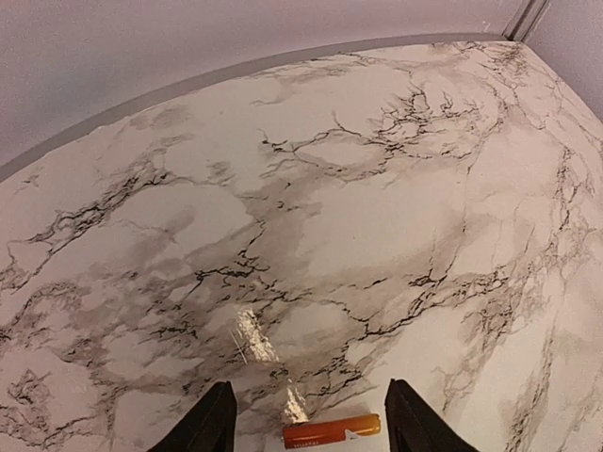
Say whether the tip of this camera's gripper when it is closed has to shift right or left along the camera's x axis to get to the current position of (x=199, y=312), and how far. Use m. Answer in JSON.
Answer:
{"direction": "left", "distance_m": 0.053}

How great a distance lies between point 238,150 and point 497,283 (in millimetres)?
179

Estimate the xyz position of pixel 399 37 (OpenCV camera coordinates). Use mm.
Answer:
(98, -210, 288)

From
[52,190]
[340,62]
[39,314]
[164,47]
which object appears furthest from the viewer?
[340,62]

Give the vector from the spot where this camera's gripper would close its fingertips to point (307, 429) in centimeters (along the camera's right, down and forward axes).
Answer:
(-0.1, 3.1, 2.5)

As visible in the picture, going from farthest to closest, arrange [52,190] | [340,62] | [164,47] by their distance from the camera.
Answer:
[340,62] > [164,47] > [52,190]

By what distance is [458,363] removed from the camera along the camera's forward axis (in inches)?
5.72

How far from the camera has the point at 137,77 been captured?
205mm

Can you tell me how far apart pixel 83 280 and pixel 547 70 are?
1.884 ft

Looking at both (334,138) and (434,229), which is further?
(334,138)

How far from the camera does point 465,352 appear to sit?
0.486ft

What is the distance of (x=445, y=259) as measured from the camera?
0.171 m

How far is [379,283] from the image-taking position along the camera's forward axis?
0.526 feet

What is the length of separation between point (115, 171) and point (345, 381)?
177mm

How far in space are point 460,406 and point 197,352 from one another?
0.134 metres

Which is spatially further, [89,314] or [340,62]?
[340,62]

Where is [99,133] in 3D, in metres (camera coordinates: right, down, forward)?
(-0.145, -0.069, 0.182)

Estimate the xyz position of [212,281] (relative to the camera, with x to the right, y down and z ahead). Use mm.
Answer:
(-47, 24, 150)

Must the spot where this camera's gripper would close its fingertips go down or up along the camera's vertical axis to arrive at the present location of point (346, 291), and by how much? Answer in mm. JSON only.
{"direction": "up", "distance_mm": 24}

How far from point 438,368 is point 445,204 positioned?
10.0cm

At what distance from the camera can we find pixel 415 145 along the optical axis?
20.8 centimetres

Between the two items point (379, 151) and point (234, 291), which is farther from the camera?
point (379, 151)

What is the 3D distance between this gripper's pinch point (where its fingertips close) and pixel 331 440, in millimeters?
44

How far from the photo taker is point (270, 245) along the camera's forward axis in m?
0.162

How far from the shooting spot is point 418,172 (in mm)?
197

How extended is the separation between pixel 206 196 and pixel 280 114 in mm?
78

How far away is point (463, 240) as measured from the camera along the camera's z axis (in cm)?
17.8
